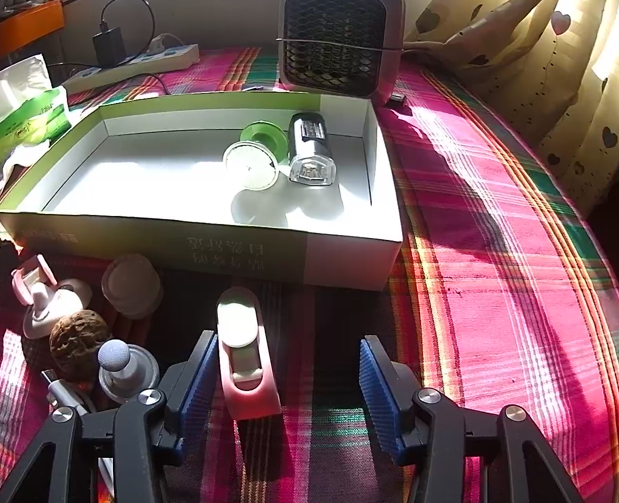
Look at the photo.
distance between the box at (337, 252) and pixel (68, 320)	11.3 centimeters
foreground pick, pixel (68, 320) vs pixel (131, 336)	pixel (68, 320)
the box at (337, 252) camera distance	12.2 centimeters
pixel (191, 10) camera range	42.3 centimeters
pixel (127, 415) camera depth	6.2 centimeters
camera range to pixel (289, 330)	12.9 centimeters
